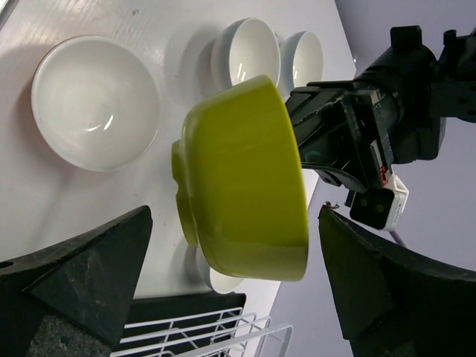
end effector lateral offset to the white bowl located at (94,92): 150 mm left
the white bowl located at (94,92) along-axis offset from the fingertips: 176 mm
